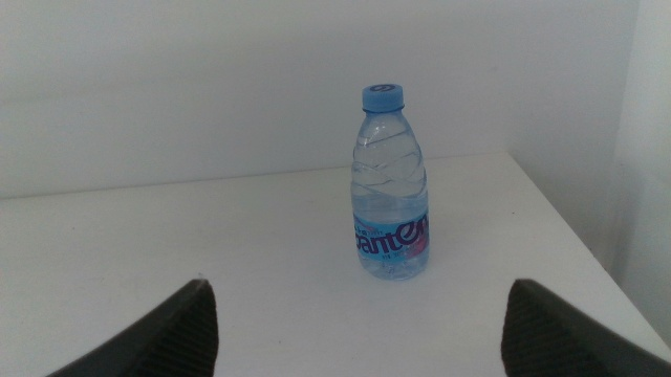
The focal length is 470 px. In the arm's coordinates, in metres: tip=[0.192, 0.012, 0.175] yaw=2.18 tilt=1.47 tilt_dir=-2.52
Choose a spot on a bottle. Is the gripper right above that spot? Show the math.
Bottle: at (390, 195)
Spot straight below the gripper: below the picture
Offset right in the picture ≈ 0.028 m
Offset up in the picture ≈ 0.241 m
Picture right, in the arm's axes = (cos(yaw), sin(yaw)) = (cos(2.18), sin(2.18)) = (-0.572, 0.820)
Picture up, in the arm's axes = (-sin(yaw), cos(yaw)) = (-0.820, -0.572)
Move = offset right * picture right + offset up * picture up = 0.028 * (-0.572, 0.820) + 0.241 * (-0.820, -0.572) = (-0.214, -0.115) m
Target = tip + move = (0.192, 0.012) + (-0.214, -0.115) = (-0.022, -0.103) m
Length of the move = sqrt((-0.214)^2 + (-0.115)^2) = 0.243 m
Lined up (within 0.02 m)? 0.243 >= 0.02, so no
